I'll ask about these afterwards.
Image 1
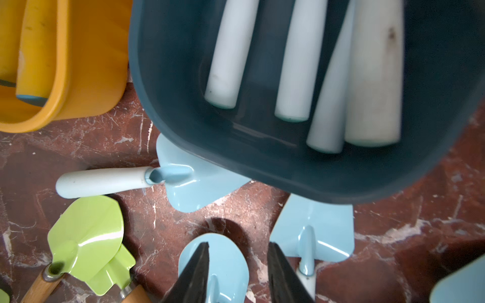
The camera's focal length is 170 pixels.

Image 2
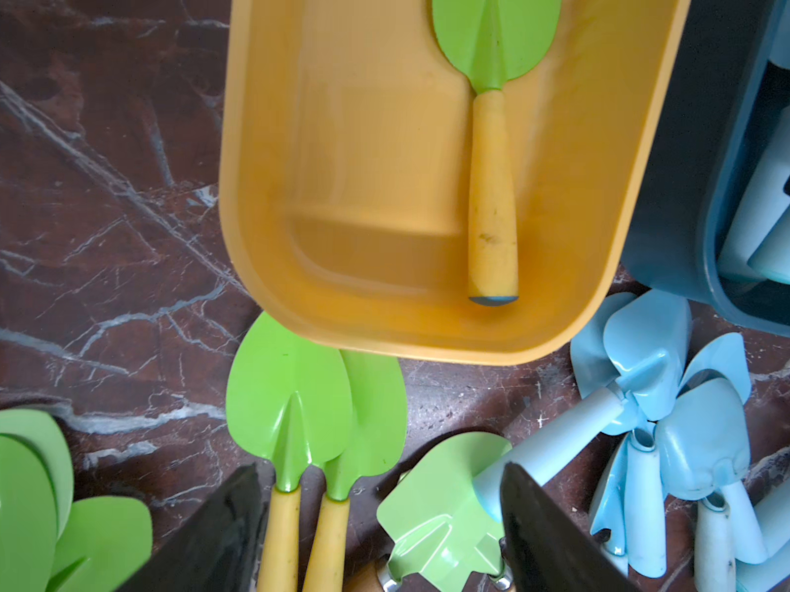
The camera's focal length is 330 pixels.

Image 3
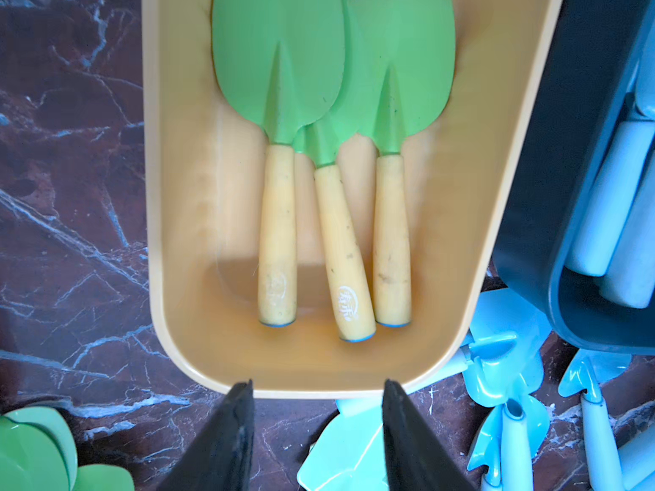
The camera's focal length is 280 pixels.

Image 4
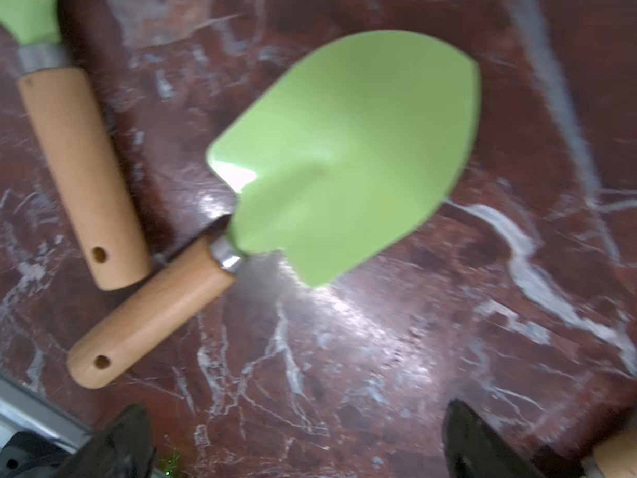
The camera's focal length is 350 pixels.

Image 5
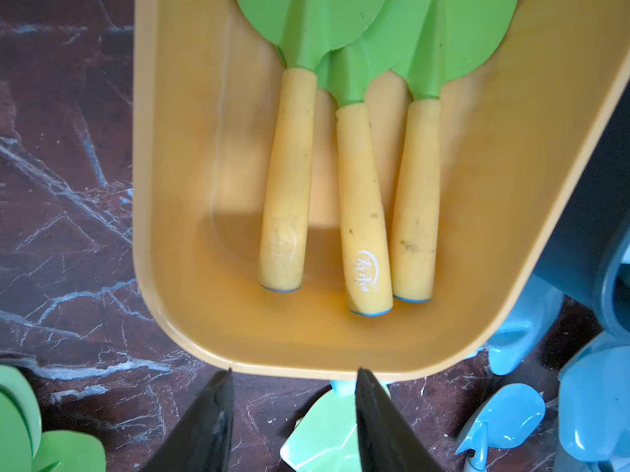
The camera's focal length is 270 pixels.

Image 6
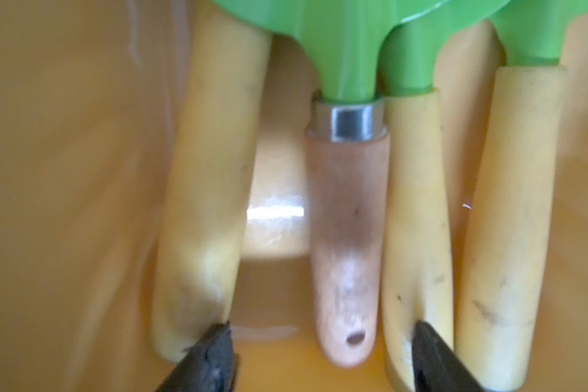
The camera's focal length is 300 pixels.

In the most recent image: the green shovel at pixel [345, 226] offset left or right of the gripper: Right: 6mm.
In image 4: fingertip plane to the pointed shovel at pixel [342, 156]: 72mm.
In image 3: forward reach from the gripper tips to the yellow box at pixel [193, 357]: 40mm.
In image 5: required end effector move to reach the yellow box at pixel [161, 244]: Left: 50mm, up: 39mm and forward: 26mm.
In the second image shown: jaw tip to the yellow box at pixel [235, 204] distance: 94mm.
